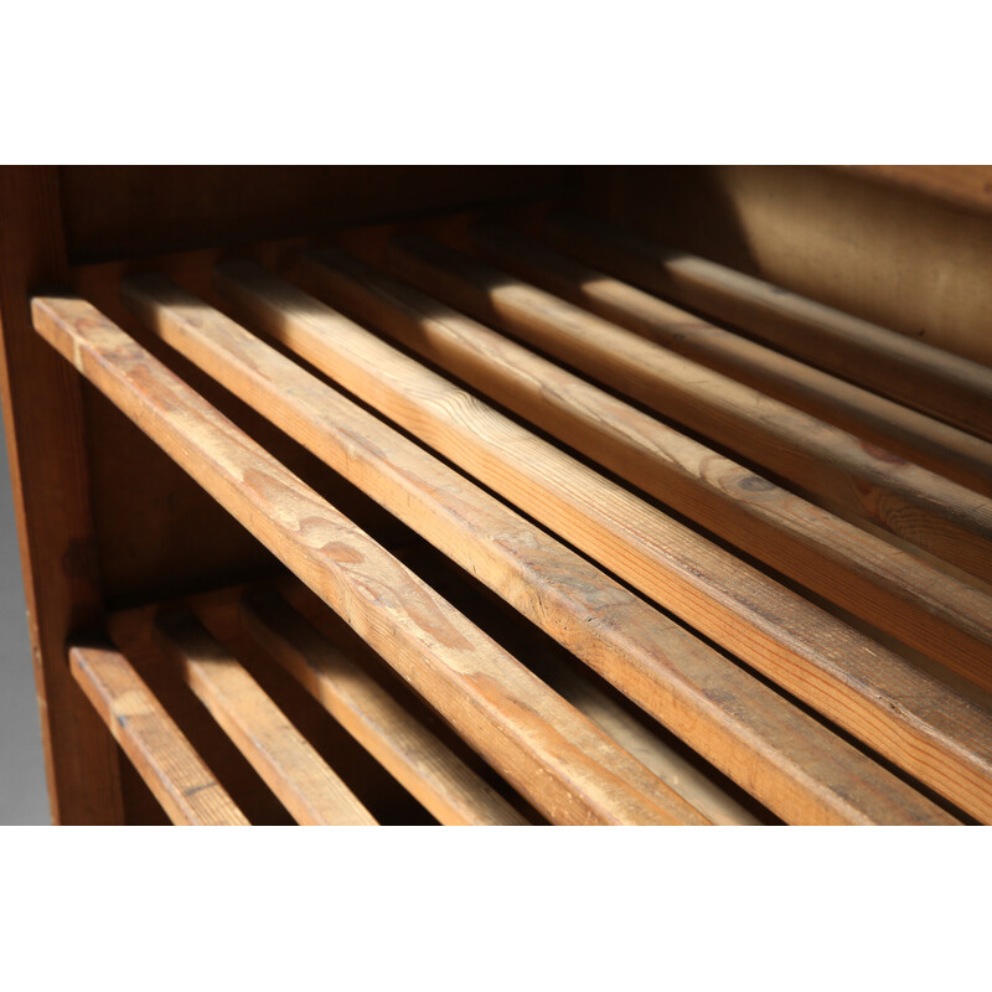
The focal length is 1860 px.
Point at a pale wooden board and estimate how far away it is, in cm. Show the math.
Location: (599, 530)
Opposite edges: (221, 282), (983, 771)
Span in the image = √((983 − 221)² + (771 − 282)²) = 905 px
Real span ≈ 49.8 cm
Depth = focal length × real span / span in the image = 1860 × 49.8 / 905 = 102.4 cm
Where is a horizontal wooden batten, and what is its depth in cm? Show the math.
Location: (515, 548)
Opposite edges: (130, 282), (924, 815)
Span in the image = √((924 − 130)² + (815 − 282)²) = 956 px
Real span ≈ 50.2 cm
Depth = focal length × real span / span in the image = 1860 × 50.2 / 956 = 97.7 cm
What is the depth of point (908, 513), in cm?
108.9
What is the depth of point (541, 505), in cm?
106.4
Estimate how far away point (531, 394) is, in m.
1.240
